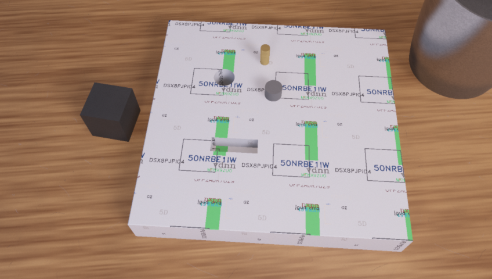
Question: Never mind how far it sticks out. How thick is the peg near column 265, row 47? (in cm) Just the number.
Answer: 0.8

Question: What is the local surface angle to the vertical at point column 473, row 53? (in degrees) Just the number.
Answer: 2

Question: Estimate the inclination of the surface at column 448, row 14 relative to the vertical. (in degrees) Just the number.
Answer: 1

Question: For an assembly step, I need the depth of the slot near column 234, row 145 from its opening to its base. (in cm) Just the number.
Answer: 1.3

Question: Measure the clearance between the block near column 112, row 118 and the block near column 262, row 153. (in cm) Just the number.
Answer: 1.7

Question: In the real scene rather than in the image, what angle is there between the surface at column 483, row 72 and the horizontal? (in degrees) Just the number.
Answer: 86

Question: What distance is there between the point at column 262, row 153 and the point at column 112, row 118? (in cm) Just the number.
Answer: 12.1

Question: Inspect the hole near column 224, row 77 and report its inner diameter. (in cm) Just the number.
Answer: 1.8

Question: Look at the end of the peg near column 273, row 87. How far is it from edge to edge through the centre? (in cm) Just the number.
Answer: 1.4

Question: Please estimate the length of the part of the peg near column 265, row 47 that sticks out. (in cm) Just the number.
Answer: 1.8

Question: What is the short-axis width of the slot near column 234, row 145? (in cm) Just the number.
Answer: 1.2

